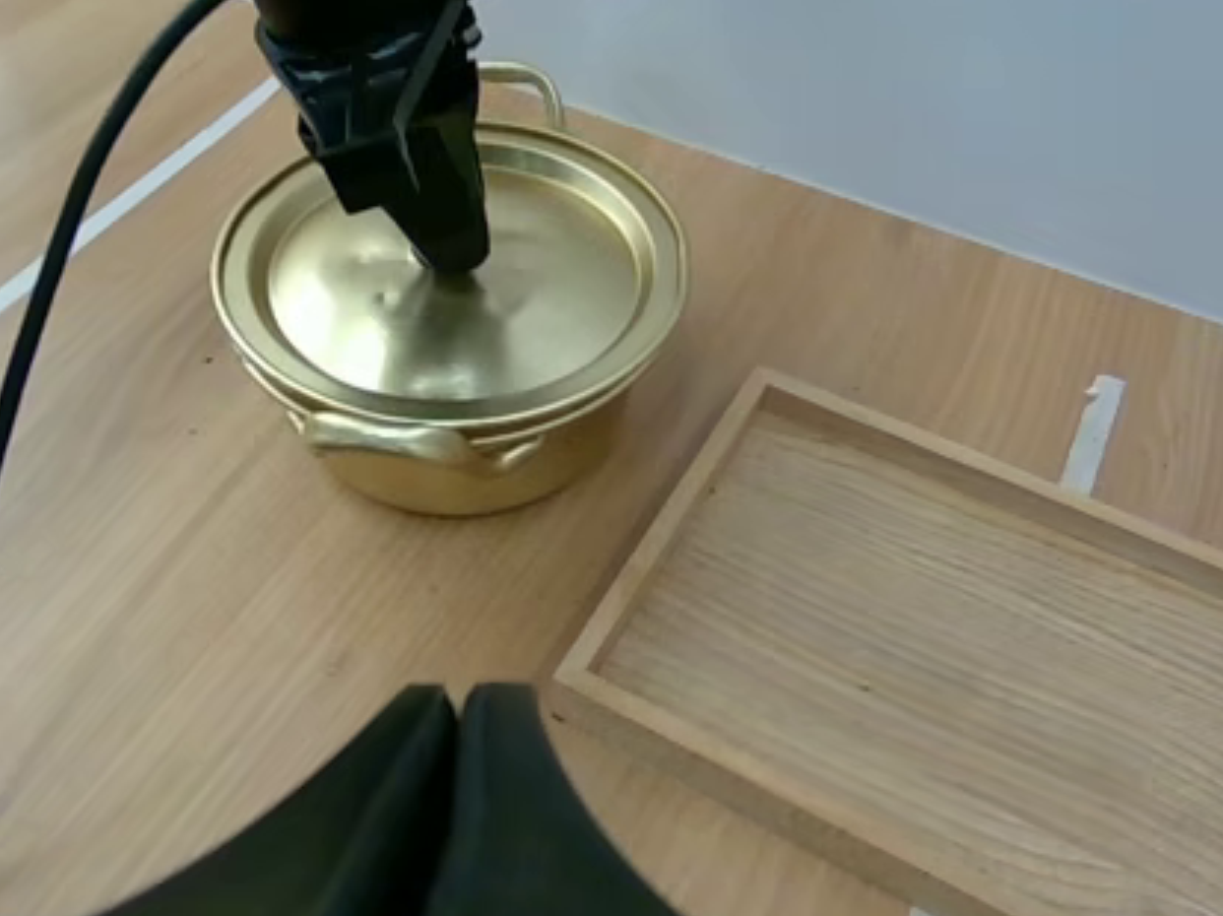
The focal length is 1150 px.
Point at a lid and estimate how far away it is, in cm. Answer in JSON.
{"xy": [332, 308], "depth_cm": 40.3}
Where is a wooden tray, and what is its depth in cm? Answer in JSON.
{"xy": [1159, 766], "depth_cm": 36.3}
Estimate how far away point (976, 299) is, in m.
0.52
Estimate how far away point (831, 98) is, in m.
0.53
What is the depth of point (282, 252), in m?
0.42
